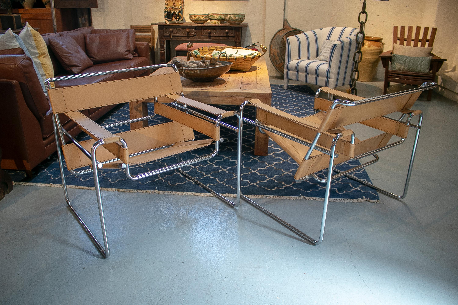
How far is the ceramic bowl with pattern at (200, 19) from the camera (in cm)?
534.0
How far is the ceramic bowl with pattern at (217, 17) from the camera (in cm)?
537.9
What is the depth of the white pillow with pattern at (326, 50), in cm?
454.3
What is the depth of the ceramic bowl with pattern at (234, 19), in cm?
537.9
